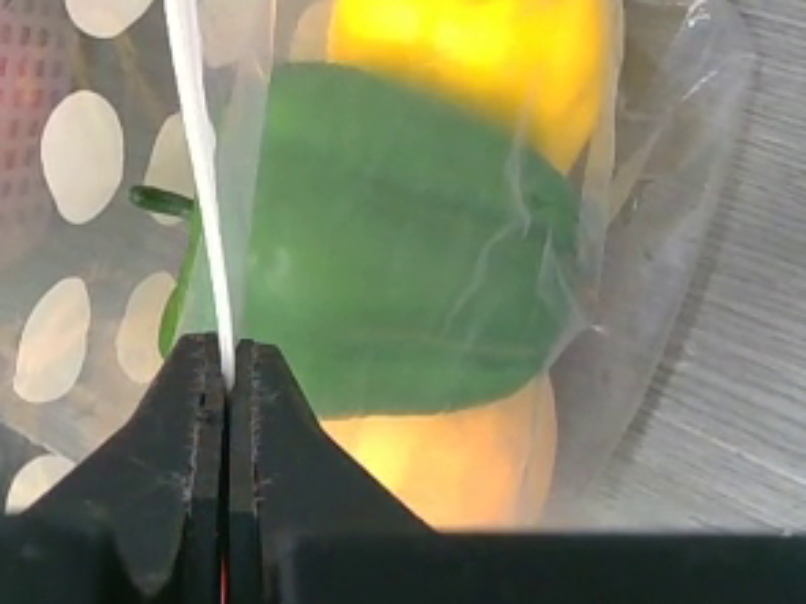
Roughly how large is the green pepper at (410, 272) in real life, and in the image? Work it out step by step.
True span ≈ 7.2 cm
Endpoints: (394, 414), (431, 96)
Span in pixels = √((431 - 394)² + (414 - 96)²) = 320 px
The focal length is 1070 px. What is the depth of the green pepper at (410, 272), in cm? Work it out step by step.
Depth = focal length × true span / span in pixels = 1070 × 7.2 / 320 = 24.1 cm
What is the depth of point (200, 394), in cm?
11.6
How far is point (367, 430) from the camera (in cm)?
24.4
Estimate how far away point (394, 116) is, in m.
0.239
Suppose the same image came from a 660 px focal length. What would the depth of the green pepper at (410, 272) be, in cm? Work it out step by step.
Depth = focal length × true span / span in pixels = 660 × 7.2 / 320 = 14.8 cm
